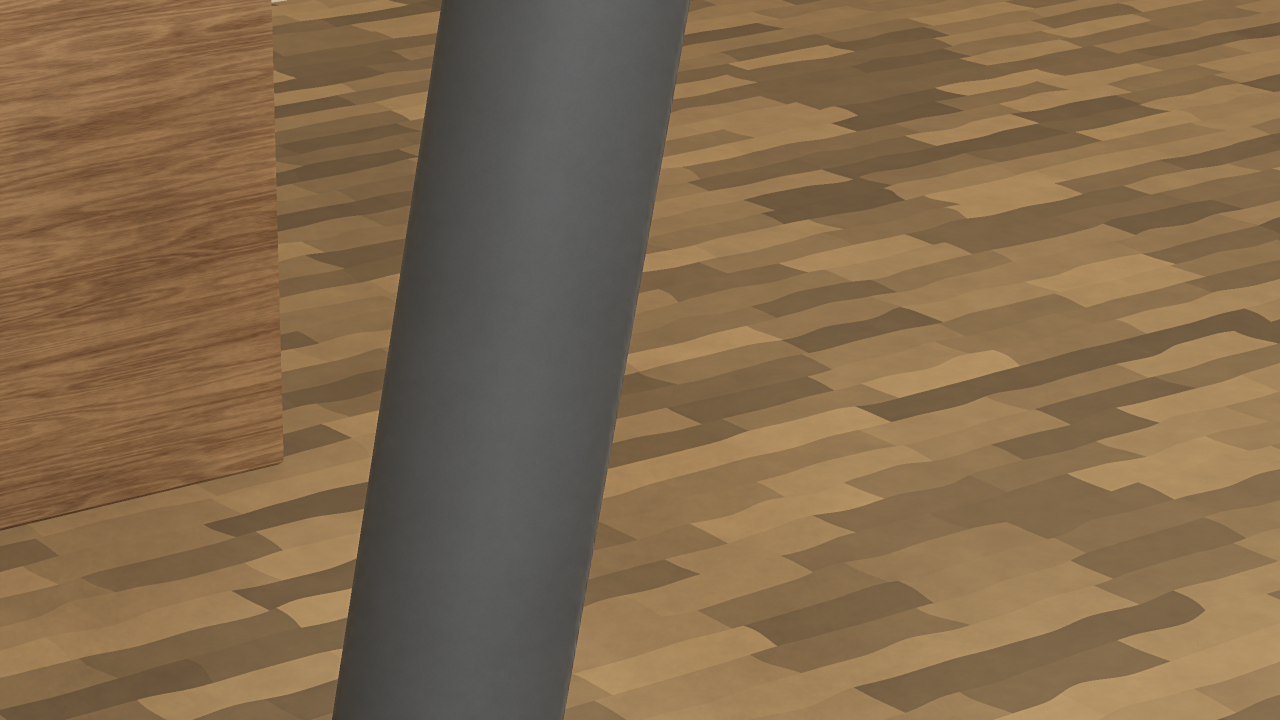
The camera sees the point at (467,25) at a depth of 39.4 inches.
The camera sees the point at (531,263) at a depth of 39.8 inches.
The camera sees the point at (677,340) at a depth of 170.6 inches.
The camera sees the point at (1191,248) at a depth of 184.9 inches.
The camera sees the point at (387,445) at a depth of 41.2 inches.
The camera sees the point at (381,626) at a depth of 41.6 inches.
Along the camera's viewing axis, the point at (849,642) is 137.2 inches out.
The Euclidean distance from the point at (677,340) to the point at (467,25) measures 131.2 inches.
